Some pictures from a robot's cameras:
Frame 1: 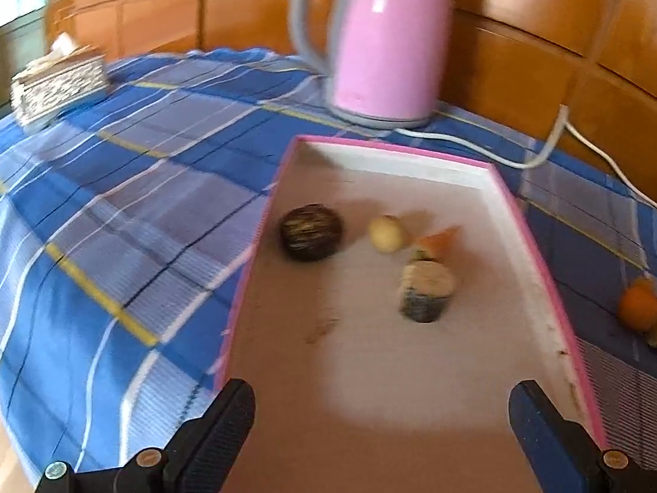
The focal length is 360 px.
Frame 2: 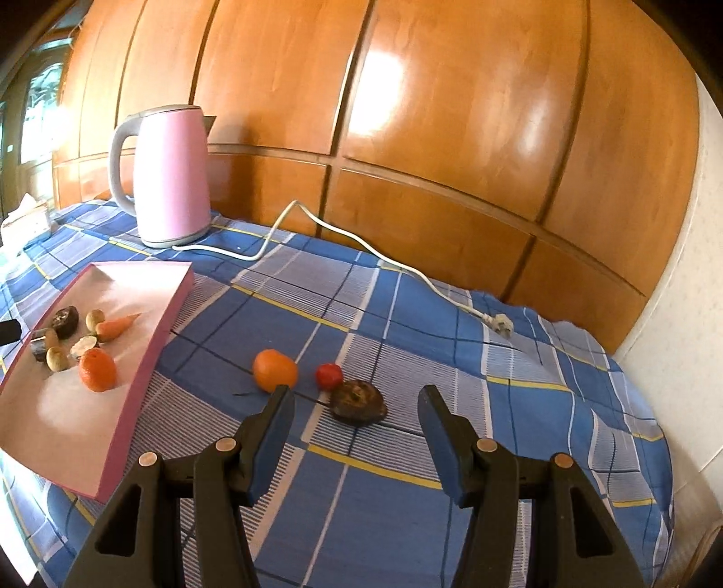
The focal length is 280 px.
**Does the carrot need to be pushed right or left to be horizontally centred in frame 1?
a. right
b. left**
b. left

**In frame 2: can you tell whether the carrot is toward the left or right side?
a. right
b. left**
b. left

